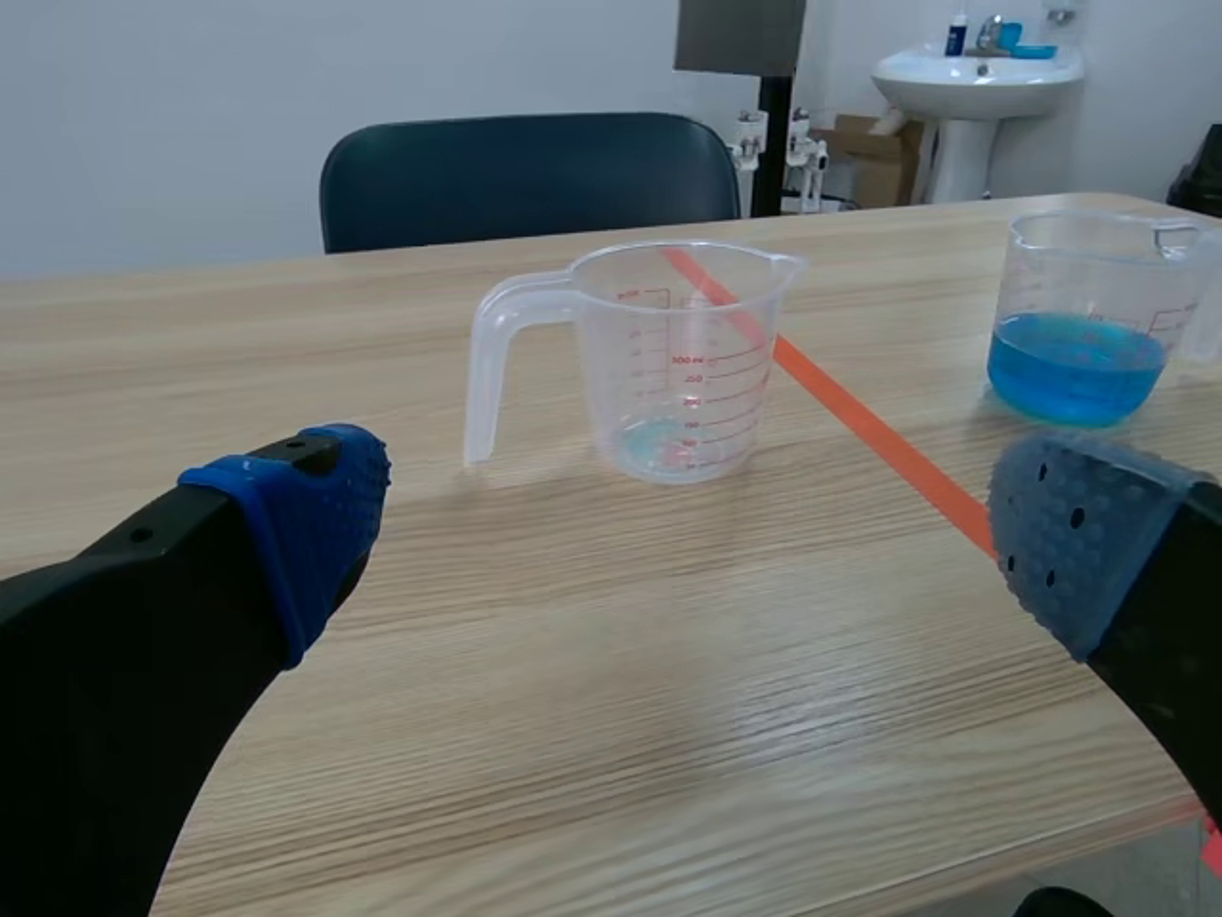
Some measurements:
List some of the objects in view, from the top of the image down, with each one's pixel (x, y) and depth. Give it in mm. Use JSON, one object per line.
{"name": "metal faucet", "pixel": [988, 44], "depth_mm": 2240}
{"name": "white pedestal sink", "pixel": [969, 98], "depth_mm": 2143}
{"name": "cardboard box", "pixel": [886, 167], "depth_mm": 2449}
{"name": "dark blue chair", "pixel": [409, 184], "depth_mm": 748}
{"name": "clear plastic measuring cup", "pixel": [1093, 310], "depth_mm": 341}
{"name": "clear plastic measuring cup", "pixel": [674, 339], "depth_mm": 280}
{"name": "blue liquid", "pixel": [1056, 367], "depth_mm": 356}
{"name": "blue liquid", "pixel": [652, 447], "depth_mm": 321}
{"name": "red tape strip", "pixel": [957, 505], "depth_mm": 315}

